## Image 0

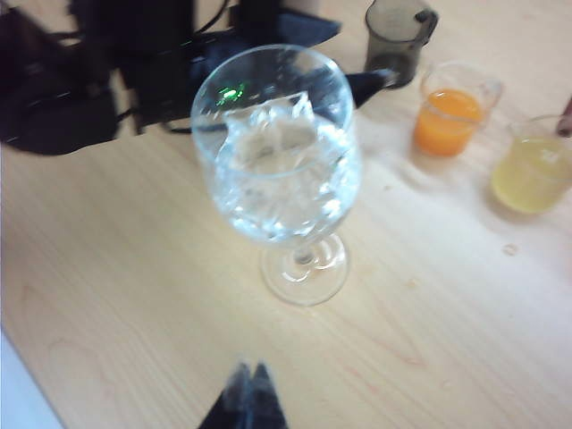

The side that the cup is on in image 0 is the right.
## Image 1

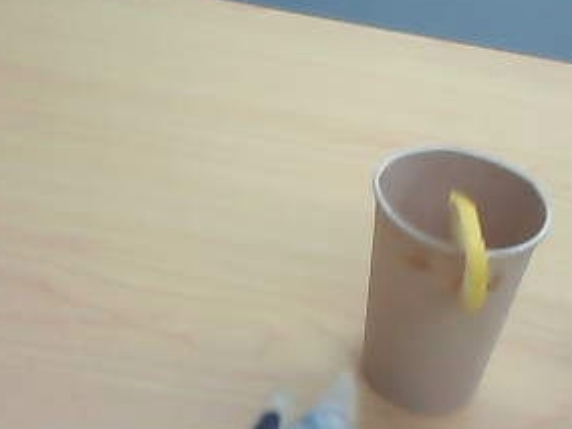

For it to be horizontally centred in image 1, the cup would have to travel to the left.
